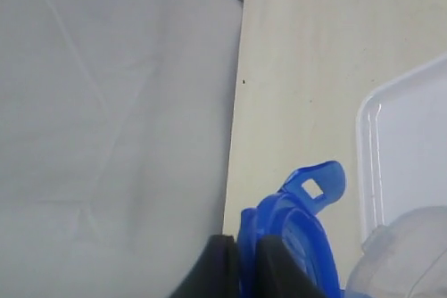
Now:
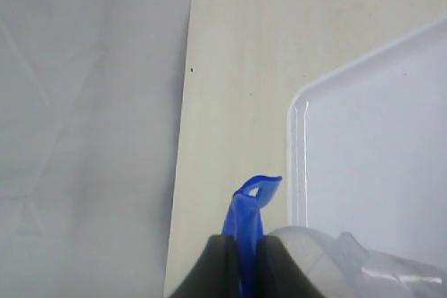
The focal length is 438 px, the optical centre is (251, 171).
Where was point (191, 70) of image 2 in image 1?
[243, 81]
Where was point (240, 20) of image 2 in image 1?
[297, 29]
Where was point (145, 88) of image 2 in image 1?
[198, 98]
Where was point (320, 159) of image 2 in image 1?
[397, 161]
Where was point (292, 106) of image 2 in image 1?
[362, 109]
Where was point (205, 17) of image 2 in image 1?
[258, 29]
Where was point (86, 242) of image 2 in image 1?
[139, 250]
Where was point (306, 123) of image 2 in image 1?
[378, 126]
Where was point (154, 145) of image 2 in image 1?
[206, 155]
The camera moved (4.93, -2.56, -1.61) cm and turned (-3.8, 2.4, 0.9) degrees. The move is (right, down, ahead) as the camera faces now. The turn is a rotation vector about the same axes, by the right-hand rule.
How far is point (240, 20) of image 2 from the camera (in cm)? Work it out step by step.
Same point in image 1: (297, 29)
Lens distortion: small
Without the rotation = (297, 29) rotated by (3.8, -2.4, -0.9) degrees = (277, -4)
Shift in x = 277 - 240 = 37 px
Pixels from centre = 277 - 251 = 26 px
Depth = (focal length * move right - pixels from centre * move ahead) / shift = (438 * 4.93 - 26 * (-1.61)) / 37 = (2159.34 - (-41.86)) / 37 = 2201.2 / 37 = 59.5 cm
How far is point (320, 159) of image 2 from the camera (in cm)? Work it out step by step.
Same point in image 1: (397, 161)
Lens distortion: small
Without the rotation = (397, 161) rotated by (3.8, -2.4, -0.9) degrees = (377, 130)
Shift in x = 377 - 320 = 57 px
Pixels from centre = 377 - 251 = 126 px
Depth = (focal length * move right - pixels from centre * move ahead) / shift = (438 * 4.93 - 126 * (-1.61)) / 57 = (2159.34 - (-202.86)) / 57 = 2362.2 / 57 = 41.4 cm
